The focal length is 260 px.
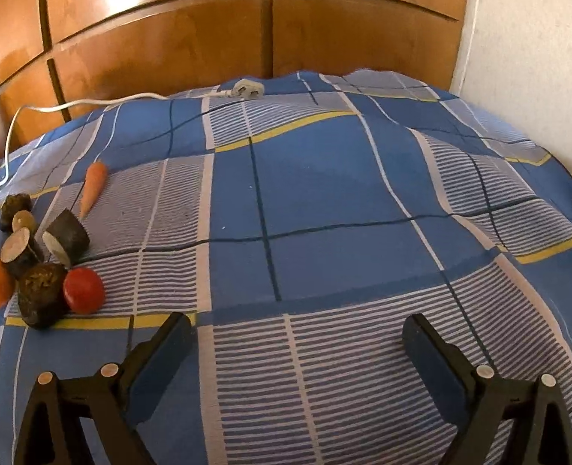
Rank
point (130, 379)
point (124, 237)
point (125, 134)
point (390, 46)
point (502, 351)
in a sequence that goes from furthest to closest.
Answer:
point (390, 46), point (125, 134), point (124, 237), point (502, 351), point (130, 379)

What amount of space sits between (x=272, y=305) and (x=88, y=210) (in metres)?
0.17

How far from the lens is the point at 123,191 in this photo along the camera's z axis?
0.615 feet

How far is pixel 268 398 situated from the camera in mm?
91

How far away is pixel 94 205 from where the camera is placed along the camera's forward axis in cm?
17.8

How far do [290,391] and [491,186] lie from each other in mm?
198

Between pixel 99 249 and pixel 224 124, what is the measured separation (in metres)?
0.15

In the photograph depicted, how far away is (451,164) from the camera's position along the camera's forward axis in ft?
0.56

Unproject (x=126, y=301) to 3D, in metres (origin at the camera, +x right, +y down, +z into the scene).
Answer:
(-0.087, 0.037, 0.121)

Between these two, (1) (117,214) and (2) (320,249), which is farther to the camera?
(1) (117,214)

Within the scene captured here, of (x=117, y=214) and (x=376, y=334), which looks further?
(x=117, y=214)

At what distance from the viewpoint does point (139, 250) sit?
14.6 centimetres

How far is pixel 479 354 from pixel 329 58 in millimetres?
456

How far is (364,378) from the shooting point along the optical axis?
0.10 metres

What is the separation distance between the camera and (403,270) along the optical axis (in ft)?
0.44

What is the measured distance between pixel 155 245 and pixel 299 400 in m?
0.12

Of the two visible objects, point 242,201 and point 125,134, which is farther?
point 125,134

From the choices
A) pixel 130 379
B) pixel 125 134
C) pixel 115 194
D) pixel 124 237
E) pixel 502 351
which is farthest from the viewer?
pixel 125 134

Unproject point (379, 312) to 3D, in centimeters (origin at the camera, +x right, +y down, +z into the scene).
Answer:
(4.5, 3.9, 11.8)

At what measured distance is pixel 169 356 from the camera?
85 mm

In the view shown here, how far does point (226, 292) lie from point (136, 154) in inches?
7.48

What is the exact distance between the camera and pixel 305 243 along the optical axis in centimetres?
14.9

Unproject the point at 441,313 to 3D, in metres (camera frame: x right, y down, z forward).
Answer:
(0.081, 0.042, 0.115)
